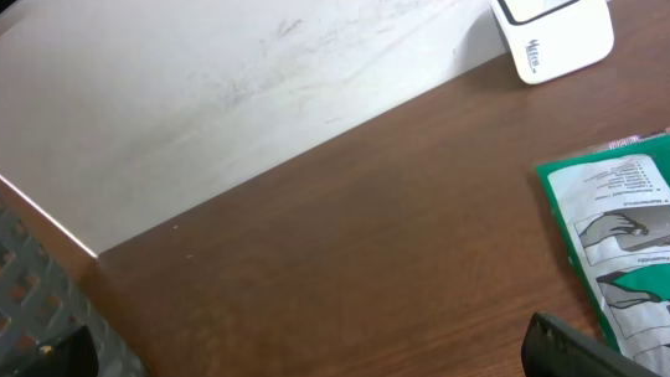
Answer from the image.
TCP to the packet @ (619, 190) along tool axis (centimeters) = 17.0
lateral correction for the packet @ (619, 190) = right
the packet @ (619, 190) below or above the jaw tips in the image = above
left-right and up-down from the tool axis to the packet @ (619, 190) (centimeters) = right by 21.1 and down by 3.6
